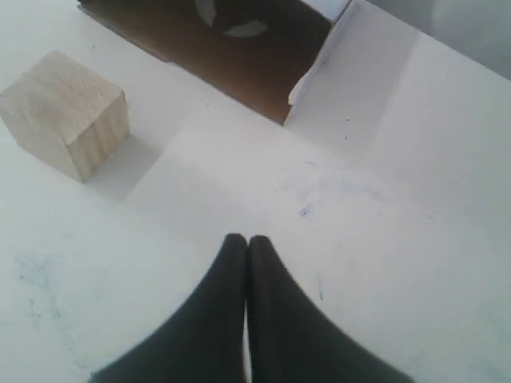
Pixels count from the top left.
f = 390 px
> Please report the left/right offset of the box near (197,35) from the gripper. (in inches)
Something like 2.2 in to the left.
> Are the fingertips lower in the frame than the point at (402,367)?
No.
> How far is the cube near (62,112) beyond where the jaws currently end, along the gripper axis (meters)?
About 0.176 m, forward only.
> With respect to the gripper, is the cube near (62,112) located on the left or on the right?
Left for the cube near (62,112).
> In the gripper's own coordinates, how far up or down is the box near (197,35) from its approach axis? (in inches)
It's 2.5 in up in the gripper's frame.
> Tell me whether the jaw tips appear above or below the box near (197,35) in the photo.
The jaw tips appear below the box near (197,35) in the photo.
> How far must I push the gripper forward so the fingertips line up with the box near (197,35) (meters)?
The box near (197,35) is 0.347 m ahead.
